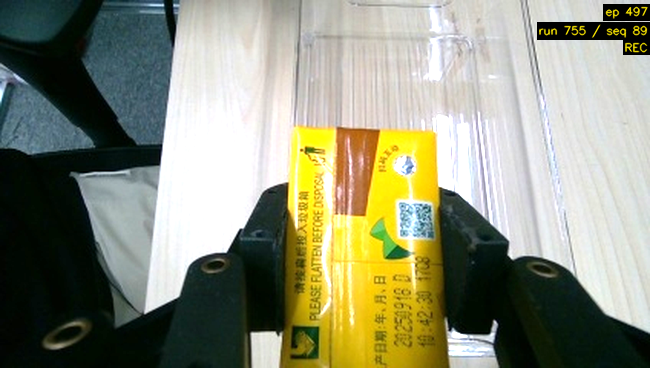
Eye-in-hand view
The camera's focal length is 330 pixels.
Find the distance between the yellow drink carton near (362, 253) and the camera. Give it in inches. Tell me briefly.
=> About 2.9 inches from the camera.
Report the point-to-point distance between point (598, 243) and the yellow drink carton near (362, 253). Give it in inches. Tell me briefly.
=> roughly 10.7 inches
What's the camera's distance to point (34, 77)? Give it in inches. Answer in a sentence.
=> I'd say 14.2 inches.
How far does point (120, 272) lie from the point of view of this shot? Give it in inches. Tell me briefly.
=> 13.2 inches or so.
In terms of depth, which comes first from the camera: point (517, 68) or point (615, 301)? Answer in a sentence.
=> It's point (615, 301).
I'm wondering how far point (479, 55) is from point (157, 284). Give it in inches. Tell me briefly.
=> Close to 13.1 inches.
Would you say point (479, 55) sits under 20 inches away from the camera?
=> Yes.
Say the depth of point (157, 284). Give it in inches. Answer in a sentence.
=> It's about 9.6 inches away.
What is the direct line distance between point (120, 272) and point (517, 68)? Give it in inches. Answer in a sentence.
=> It's about 16.9 inches.
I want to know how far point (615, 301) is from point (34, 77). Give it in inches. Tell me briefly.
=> About 22.8 inches, straight-line.
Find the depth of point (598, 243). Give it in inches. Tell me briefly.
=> 10.0 inches, roughly.
